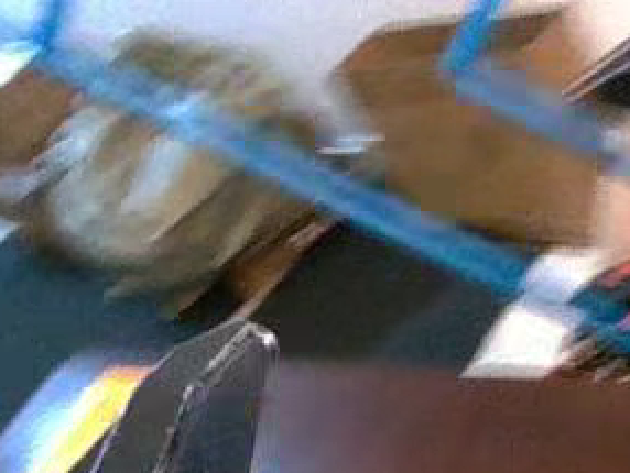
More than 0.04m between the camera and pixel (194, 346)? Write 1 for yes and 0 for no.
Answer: 1
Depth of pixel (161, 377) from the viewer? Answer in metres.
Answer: 0.094
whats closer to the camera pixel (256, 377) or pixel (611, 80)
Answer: pixel (256, 377)
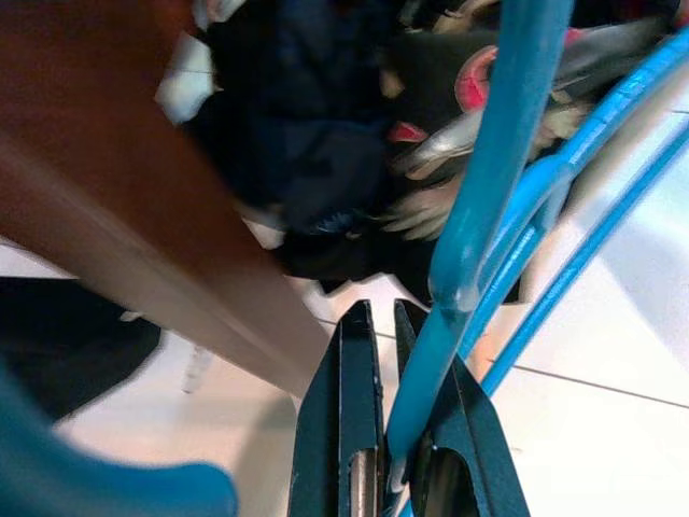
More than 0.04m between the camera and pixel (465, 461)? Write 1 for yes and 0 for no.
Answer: 1
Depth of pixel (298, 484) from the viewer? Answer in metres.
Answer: 0.064
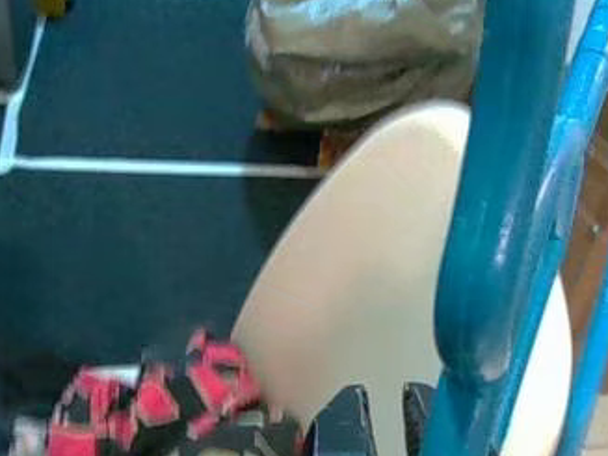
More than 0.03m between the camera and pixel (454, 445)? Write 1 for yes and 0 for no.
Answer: 1
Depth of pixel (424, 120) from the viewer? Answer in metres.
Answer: 0.397
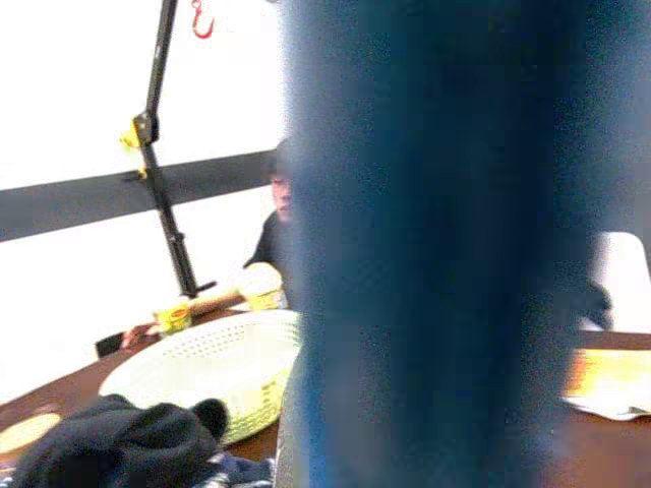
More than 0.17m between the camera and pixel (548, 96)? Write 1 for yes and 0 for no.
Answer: 0
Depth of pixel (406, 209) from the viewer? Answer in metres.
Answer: 0.076
